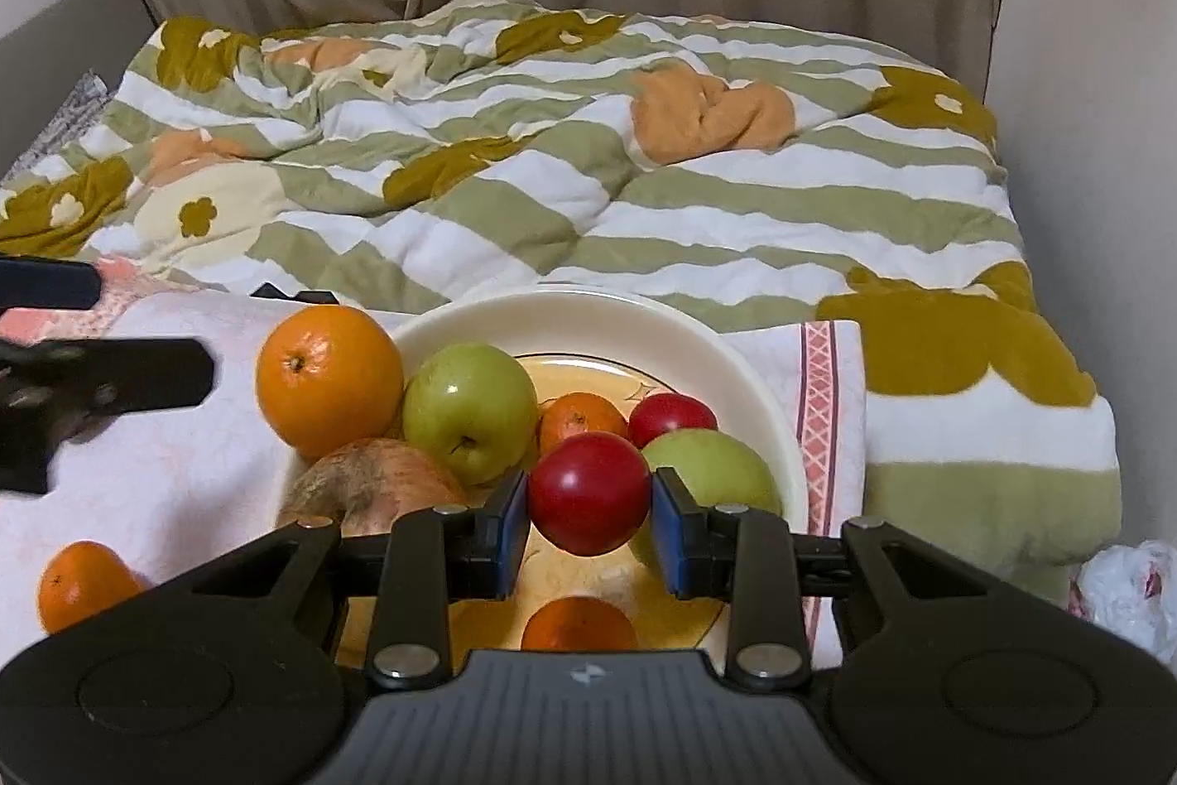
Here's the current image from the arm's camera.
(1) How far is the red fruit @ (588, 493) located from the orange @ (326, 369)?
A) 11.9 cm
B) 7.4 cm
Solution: A
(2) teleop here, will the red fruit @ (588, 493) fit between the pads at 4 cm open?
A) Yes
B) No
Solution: A
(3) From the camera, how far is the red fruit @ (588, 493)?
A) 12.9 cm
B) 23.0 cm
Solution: A
